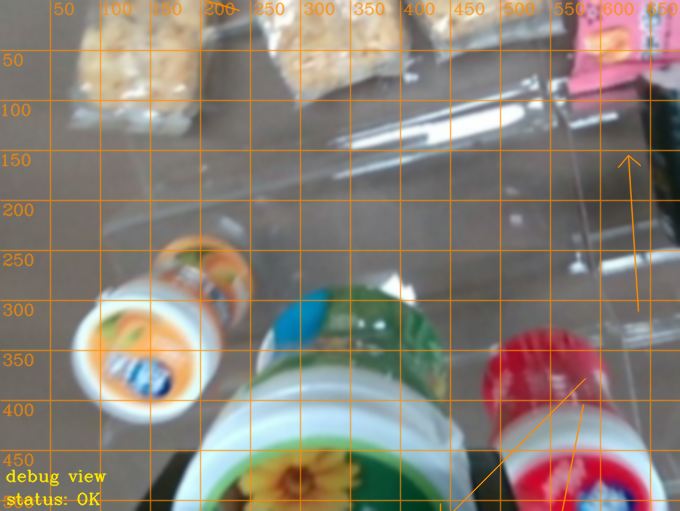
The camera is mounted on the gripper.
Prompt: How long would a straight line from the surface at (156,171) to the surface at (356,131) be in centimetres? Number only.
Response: 12.4

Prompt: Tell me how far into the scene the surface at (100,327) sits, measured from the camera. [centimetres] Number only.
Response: 29.6

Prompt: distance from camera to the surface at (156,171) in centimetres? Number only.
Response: 45.2

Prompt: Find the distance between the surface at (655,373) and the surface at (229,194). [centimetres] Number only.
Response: 28.2

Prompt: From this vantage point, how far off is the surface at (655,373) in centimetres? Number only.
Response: 44.6

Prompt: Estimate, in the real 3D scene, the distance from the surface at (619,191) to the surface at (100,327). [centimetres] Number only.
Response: 28.6

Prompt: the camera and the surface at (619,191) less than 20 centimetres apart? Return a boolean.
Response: False

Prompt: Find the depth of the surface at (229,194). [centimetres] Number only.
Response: 44.7

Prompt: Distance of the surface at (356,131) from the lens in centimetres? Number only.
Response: 42.6

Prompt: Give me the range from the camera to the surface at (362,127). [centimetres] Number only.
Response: 42.5

